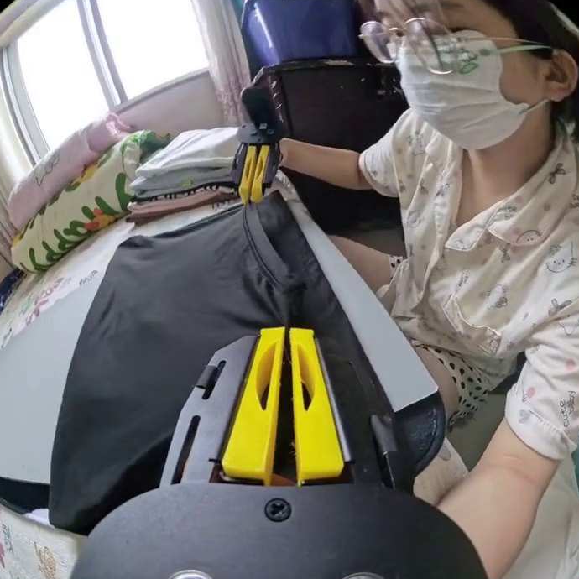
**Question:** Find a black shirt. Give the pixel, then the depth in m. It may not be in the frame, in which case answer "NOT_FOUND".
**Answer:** (164, 335), 0.626 metres

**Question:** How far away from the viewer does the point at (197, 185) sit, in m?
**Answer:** 1.345

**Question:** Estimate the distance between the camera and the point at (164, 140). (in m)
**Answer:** 2.056

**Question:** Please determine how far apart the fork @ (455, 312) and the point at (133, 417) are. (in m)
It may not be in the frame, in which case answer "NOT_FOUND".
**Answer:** NOT_FOUND

